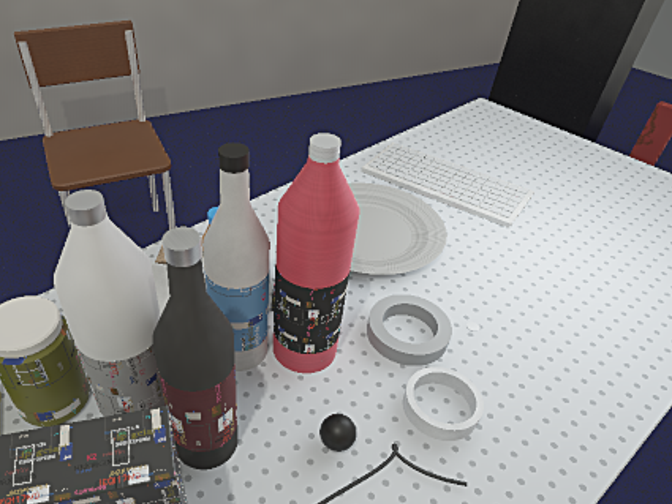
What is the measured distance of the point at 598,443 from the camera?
661 millimetres

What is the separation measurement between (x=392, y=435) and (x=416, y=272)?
30.8cm

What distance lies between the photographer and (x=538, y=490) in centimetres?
60.2

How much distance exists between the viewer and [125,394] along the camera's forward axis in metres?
0.516

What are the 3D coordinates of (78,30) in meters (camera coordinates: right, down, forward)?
(-0.947, -0.812, 1.910)

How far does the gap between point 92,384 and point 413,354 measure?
40.1 cm

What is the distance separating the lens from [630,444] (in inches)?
26.18

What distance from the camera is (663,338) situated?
813 mm

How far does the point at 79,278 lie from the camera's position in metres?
0.427

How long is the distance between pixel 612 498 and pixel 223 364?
1607 millimetres

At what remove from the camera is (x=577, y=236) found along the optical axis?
3.254 ft

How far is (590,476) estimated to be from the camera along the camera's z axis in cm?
62.5

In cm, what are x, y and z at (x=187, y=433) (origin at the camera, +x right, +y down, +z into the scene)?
(-15.3, 18.8, 52.0)
